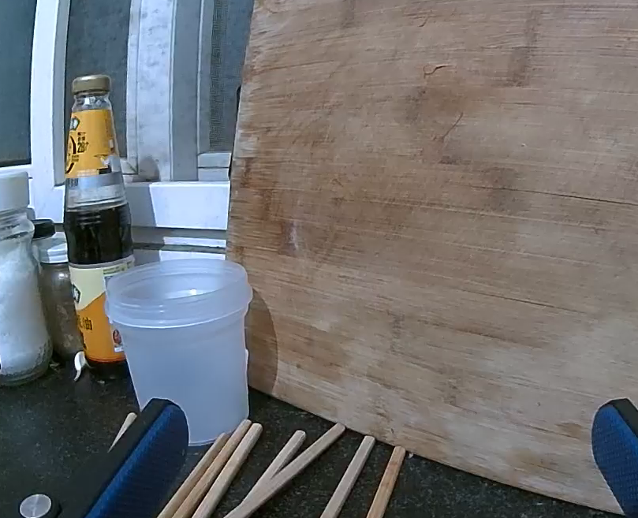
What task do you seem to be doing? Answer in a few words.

Probably picking up wooden sticks

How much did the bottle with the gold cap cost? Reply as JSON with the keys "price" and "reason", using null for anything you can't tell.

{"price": null, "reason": "The photo doesn't show what the bottle cost."}

What's the distance from my viewpoint to the big bamboo cutting board at <613, 173>? Roughly is fine.

Approx. 19 cm.

The spot at <285, 162> and the spot at <180, 329>: which one is nearer to the camera?

The spot at <180, 329>.

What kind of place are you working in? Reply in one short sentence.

It looks like a kitchen counter by a window.

